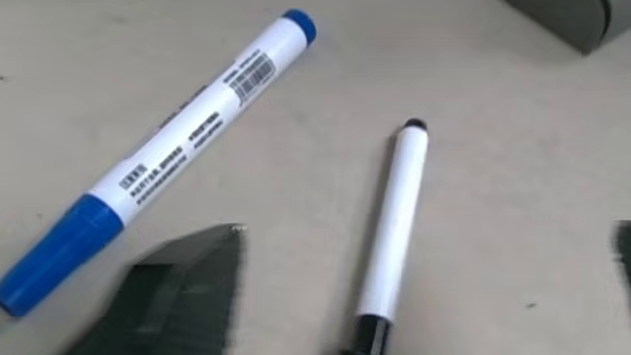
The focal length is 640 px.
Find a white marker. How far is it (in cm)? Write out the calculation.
Location: (98, 216)
Edge pixels: (139, 146), (172, 180)
Apparent span = sqrt((172 - 139)^2 + (180 - 146)^2) = 47 px
Physical span: about 1.2 cm
Depth = focal length * physical span / apparent span = 640 * 1.2 / 47 = 16.3 cm
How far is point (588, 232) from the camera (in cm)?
18.3
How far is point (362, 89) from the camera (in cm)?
20.9
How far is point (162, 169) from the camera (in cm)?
16.9
